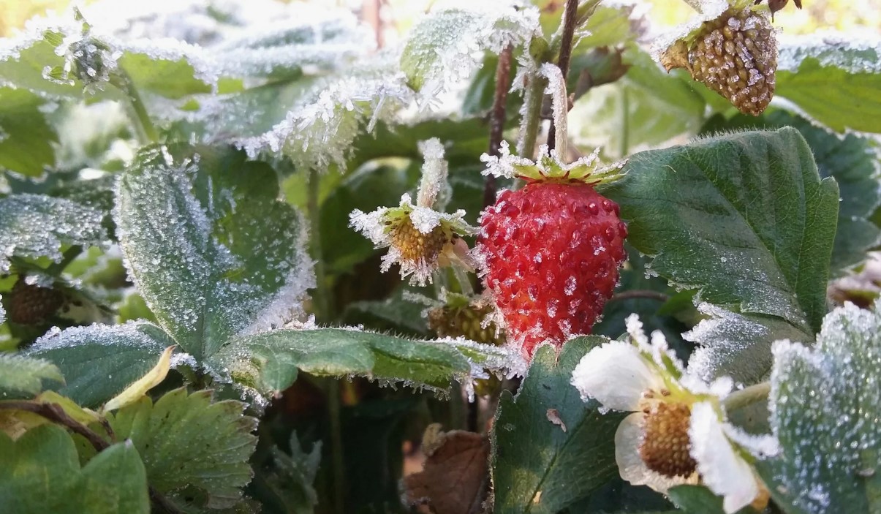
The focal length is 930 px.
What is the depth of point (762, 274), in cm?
9.8
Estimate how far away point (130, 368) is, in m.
0.096
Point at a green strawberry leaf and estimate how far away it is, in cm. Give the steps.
Location: (353, 357)
Endpoints: (213, 357), (517, 363)
Size in the image = sqrt((517 - 213)^2 + (363 - 357)^2) = 304 px
Actual size ≈ 2.9 cm
Depth = focal length * actual size / size in the image = 930 * 2.9 / 304 = 8.9 cm
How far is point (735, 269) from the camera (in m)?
0.097
